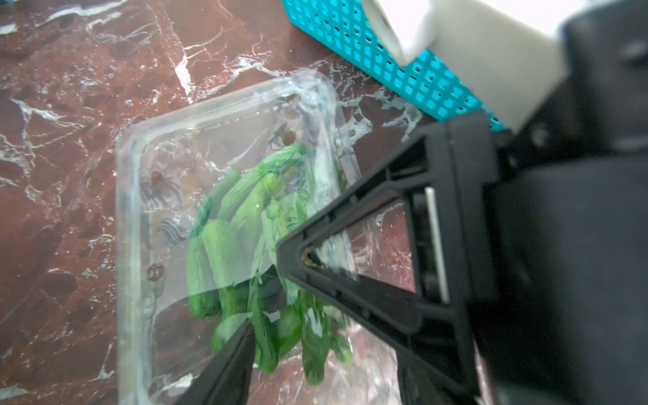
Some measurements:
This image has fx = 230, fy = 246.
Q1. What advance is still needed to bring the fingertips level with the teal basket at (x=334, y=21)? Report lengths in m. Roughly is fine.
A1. 0.16

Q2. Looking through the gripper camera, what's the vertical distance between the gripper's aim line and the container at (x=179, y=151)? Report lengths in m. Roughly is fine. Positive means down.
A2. -0.03

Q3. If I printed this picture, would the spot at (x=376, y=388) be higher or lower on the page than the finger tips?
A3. lower

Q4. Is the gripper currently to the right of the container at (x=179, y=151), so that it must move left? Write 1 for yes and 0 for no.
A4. 1

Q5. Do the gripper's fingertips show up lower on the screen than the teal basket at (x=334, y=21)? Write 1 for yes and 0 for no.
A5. 1

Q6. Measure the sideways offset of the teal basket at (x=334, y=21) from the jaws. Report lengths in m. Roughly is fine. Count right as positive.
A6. +0.01

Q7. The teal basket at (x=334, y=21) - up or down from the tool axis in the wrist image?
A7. up

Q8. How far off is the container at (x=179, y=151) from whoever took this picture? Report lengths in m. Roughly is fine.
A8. 0.20

